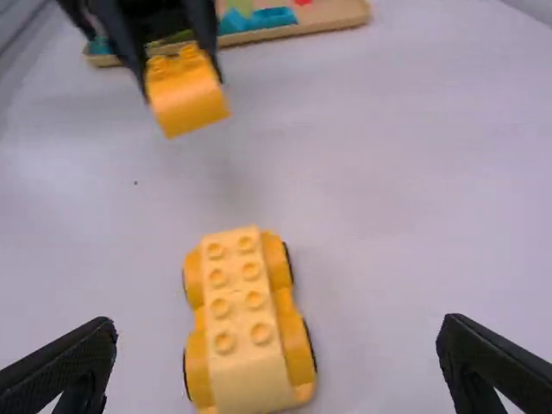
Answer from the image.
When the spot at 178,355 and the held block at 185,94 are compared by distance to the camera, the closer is the held block at 185,94.
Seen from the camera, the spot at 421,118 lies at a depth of 30 centimetres.
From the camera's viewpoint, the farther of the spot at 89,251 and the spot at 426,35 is the spot at 426,35.
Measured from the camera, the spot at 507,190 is 24 centimetres away.
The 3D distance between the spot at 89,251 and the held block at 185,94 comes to 15 centimetres.
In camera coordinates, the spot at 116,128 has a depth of 33 centimetres.
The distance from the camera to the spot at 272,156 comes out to 28 centimetres.
